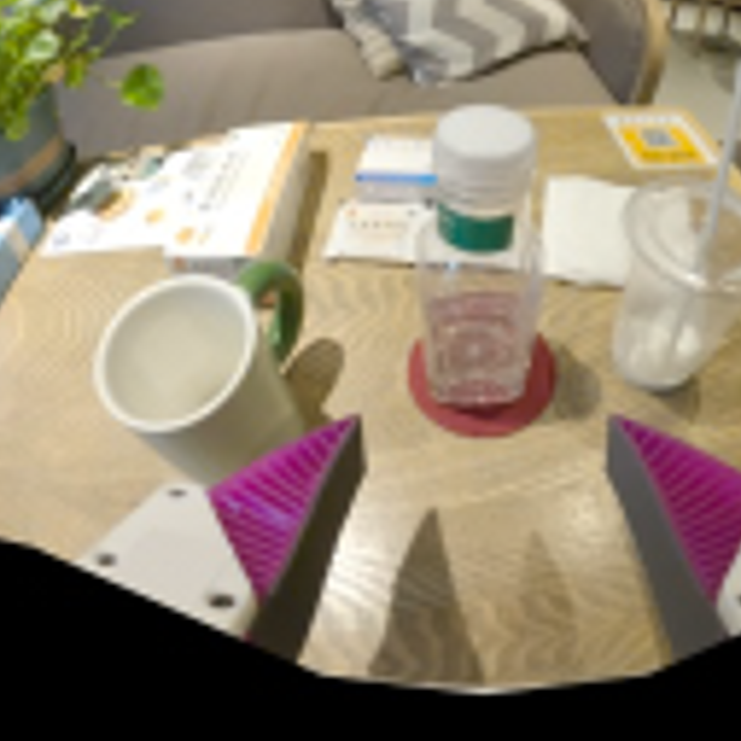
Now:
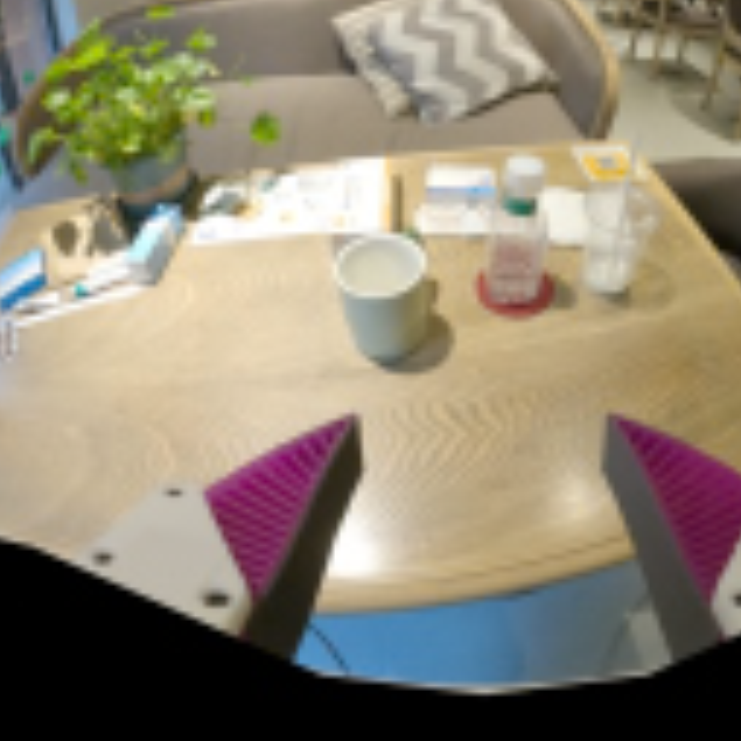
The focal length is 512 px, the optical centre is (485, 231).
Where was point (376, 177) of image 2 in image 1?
[270, 155]
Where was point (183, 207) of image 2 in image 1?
[46, 200]
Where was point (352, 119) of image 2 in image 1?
[331, 81]
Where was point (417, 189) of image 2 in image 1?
[347, 174]
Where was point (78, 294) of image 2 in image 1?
out of view
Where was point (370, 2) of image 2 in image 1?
out of view
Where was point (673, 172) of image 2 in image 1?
out of view
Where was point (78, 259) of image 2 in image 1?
out of view
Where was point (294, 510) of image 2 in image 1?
on the gripper
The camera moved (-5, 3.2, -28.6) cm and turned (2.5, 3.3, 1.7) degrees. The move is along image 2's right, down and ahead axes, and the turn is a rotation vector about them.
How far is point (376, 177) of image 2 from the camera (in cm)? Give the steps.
Same point in image 1: (270, 155)
Lens distortion: too large to triangulate
Depth by eye ≈ 65.0 cm
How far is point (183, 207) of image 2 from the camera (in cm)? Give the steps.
Same point in image 1: (46, 200)
Lens distortion: too large to triangulate
Depth by eye ≈ 65.8 cm
